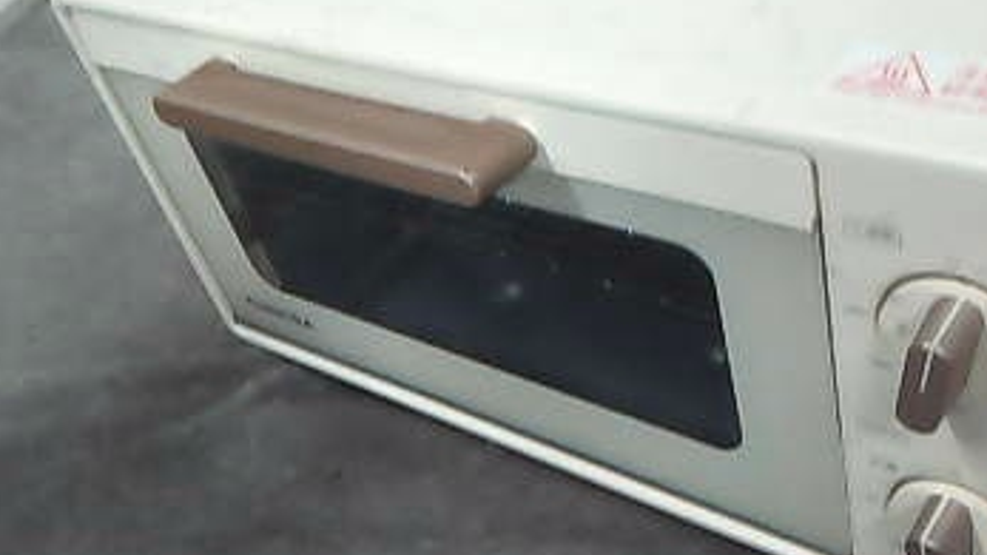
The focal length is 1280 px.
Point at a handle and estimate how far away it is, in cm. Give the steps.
Location: (382, 143)
Edge pixels: (335, 173), (351, 98)
Apparent size = √((351 − 335)² + (173 − 98)²) = 77 px
True size ≈ 2.3 cm
Distance from the camera = focal length × true size ÷ apparent size = 1280 × 2.3 ÷ 77 = 38.2 cm
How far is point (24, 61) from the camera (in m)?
0.893
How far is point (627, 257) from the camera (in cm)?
36.7
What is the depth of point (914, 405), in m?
0.296
